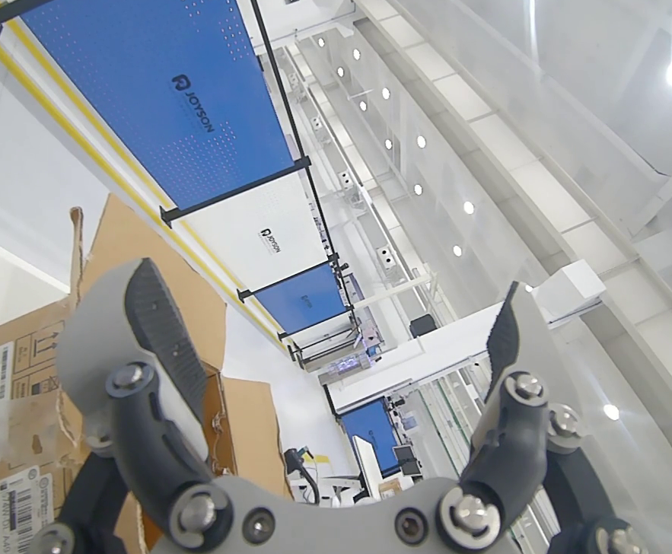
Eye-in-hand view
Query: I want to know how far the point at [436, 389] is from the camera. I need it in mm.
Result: Around 7163 millimetres.
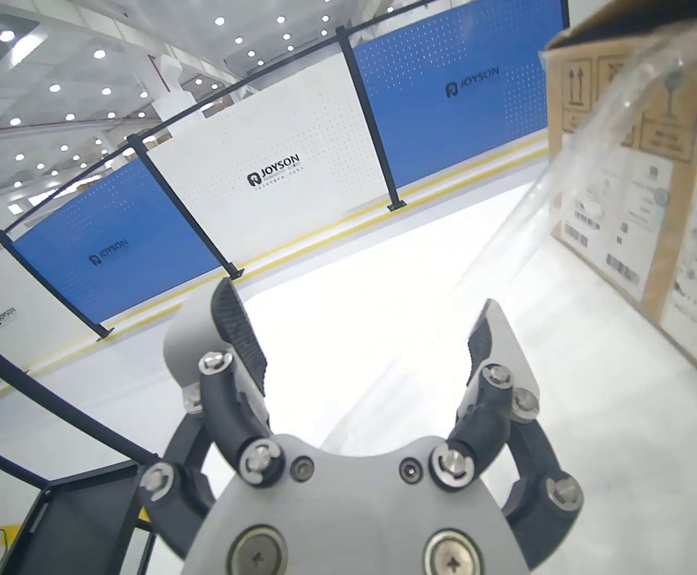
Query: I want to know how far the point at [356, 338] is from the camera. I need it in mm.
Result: Around 254 millimetres.
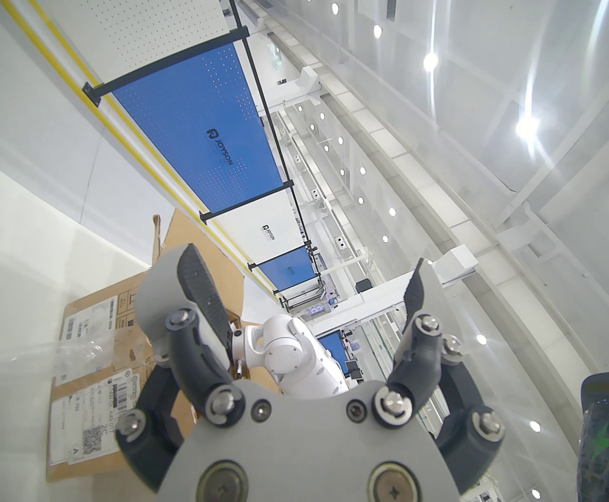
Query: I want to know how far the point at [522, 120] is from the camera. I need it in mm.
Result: Around 3244 millimetres.
